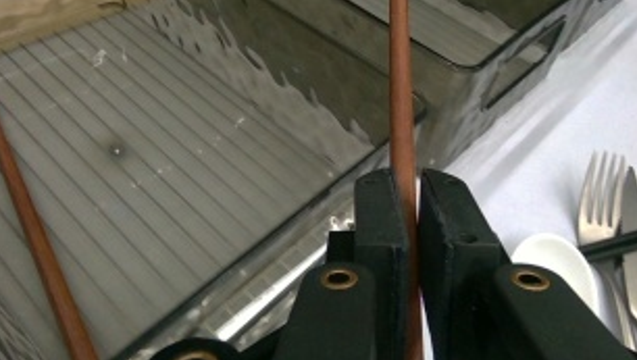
Prompt: Depth reading at the fork near (602, 200)? Give it in inches. Digits only.
Response: 9.3

Prompt: Checking: how far is the brown chopstick near (400, 86) from the fork near (602, 200)? Give it in inches. Digits only.
Response: 7.3

Prompt: The brown chopstick near (400, 86) is how far from the camera? Give it in inches. Digits only.
Response: 4.7

Prompt: Depth reading at the point at (515, 17)? Give it in inches. Digits only.
Response: 12.7

Prompt: Could you estimate how far the point at (323, 157) is from the camera? Give it in inches. Digits only.
Response: 9.7

